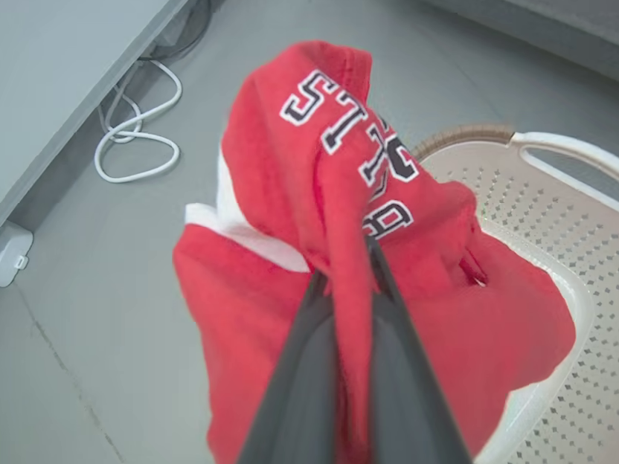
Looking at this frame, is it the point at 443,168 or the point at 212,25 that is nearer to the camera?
the point at 443,168

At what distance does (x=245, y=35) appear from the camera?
58.0 centimetres

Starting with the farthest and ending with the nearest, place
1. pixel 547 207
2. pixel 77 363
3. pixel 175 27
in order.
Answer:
pixel 175 27 > pixel 77 363 > pixel 547 207

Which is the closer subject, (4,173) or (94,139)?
(4,173)

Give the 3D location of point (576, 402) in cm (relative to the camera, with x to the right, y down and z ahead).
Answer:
(21.5, 14.0, 26.4)

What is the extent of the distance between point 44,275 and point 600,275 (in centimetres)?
71.4

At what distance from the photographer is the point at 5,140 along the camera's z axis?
1.661ft

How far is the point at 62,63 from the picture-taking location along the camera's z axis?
500 mm

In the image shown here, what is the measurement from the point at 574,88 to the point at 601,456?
375 mm

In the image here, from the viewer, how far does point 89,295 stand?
1.797 ft

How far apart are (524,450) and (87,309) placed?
55.6cm

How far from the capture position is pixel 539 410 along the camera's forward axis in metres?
0.30

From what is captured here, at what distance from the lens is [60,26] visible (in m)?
0.47

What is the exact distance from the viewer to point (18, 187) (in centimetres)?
55.1

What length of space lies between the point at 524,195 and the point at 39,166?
627mm

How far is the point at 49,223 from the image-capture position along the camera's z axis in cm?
61.5

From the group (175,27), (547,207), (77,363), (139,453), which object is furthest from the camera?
(175,27)

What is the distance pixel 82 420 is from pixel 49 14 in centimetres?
50.5

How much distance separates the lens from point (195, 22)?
0.62 m

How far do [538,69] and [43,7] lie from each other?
0.60 m

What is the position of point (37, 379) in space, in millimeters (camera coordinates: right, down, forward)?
(-370, 203, 542)

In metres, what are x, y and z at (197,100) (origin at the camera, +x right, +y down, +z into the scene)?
(-0.168, -0.202, 0.577)

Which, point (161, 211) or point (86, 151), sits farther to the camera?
point (86, 151)
